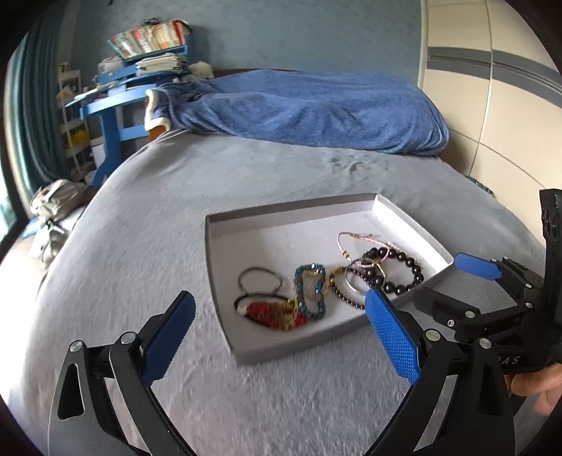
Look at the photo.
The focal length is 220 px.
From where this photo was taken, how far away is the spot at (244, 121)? 77.0 cm
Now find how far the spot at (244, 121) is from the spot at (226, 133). 8.6 cm
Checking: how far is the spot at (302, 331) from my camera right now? 18.6 cm
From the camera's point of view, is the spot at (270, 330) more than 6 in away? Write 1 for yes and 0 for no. 1
